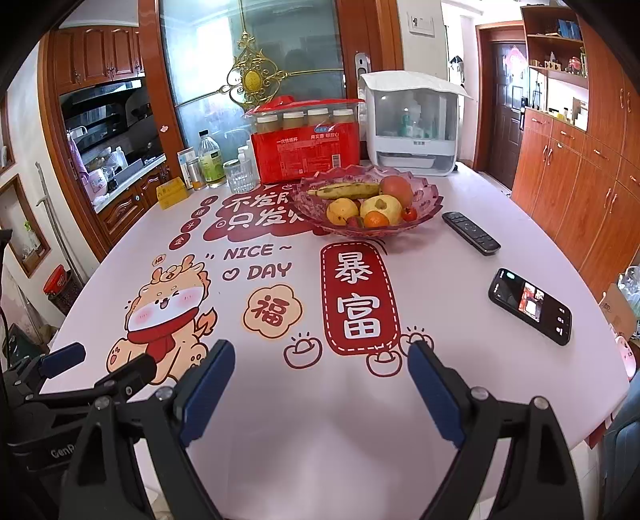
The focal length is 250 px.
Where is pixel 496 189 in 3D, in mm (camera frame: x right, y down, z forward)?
(516, -254, 554)

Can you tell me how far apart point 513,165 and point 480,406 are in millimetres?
3280

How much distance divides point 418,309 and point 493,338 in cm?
11.2

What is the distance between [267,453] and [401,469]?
13.0 centimetres

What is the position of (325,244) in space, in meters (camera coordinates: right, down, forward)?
(0.008, -0.053, 0.419)

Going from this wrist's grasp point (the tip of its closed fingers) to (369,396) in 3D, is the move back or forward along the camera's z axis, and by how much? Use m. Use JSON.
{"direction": "forward", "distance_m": 0.098}

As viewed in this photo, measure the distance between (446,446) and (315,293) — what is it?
0.838ft

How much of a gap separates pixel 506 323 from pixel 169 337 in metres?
0.477

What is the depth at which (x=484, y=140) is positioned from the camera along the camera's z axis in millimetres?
2354

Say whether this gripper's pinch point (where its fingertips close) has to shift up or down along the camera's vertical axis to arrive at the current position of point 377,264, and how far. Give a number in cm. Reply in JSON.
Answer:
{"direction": "up", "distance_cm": 5.3}

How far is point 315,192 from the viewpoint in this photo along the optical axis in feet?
1.453

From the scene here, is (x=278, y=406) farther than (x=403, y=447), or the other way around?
(x=278, y=406)

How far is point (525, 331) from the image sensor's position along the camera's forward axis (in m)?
0.243

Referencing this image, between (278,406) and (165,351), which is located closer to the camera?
(278,406)

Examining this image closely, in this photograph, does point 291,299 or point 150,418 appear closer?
point 150,418

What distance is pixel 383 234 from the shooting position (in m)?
0.348

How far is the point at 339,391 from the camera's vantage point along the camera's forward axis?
234 mm

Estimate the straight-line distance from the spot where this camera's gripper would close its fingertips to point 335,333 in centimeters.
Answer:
16.3

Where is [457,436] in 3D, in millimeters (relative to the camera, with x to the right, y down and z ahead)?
(48, 57, 62)

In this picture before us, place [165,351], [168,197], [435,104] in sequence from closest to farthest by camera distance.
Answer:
1. [165,351]
2. [435,104]
3. [168,197]

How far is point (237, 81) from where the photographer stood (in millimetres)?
590

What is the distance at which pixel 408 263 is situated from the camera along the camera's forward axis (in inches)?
14.33

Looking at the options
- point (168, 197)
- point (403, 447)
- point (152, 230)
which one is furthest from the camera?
point (168, 197)

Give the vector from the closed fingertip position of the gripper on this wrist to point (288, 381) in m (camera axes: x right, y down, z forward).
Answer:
(-0.037, 0.080, 0.118)

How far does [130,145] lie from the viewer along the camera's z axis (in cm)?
155.8

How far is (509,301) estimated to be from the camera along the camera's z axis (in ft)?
0.885

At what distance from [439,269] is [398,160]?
40.5 cm
